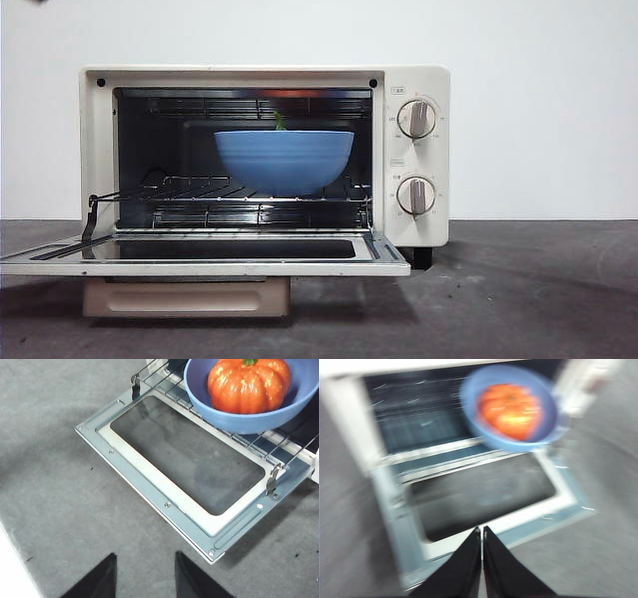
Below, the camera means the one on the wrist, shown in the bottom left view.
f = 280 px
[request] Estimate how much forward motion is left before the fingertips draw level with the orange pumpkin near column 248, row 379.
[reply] 19.5 cm
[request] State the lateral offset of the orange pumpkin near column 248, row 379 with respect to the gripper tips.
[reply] right 10.1 cm
